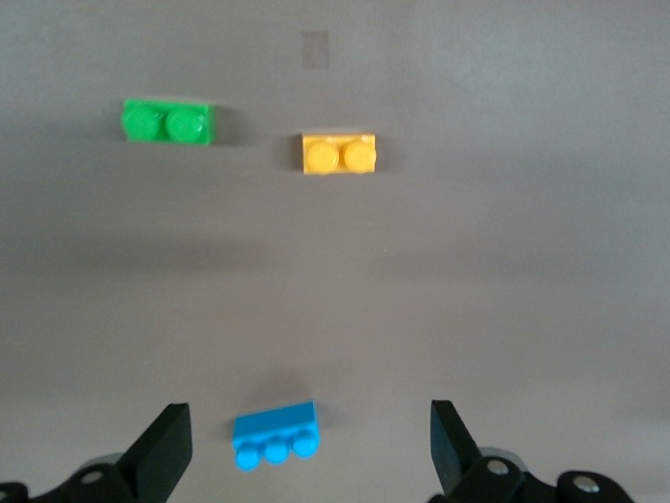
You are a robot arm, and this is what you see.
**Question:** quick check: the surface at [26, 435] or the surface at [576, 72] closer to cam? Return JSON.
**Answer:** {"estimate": "surface at [576, 72]"}

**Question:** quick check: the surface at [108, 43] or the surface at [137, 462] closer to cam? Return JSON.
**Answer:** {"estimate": "surface at [137, 462]"}

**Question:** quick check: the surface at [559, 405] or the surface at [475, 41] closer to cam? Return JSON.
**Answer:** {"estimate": "surface at [475, 41]"}

